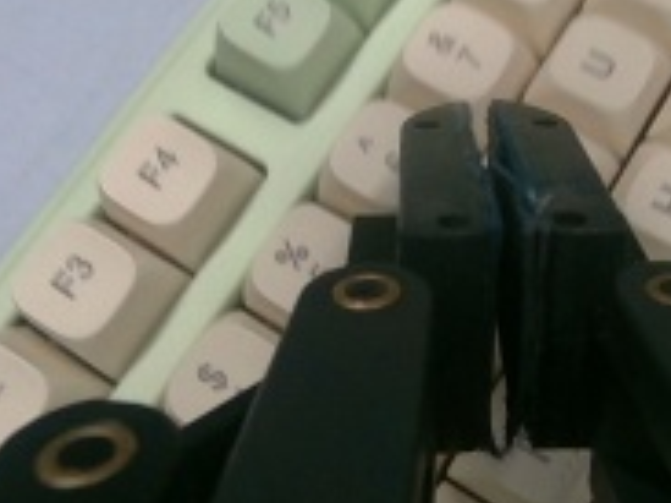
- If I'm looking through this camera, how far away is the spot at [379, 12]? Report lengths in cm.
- 12.6 centimetres
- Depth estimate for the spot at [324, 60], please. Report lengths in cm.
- 12.2 centimetres
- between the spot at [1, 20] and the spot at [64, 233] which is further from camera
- the spot at [1, 20]
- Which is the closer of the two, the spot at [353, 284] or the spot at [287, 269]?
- the spot at [353, 284]
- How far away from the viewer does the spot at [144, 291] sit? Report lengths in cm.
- 11.5 centimetres
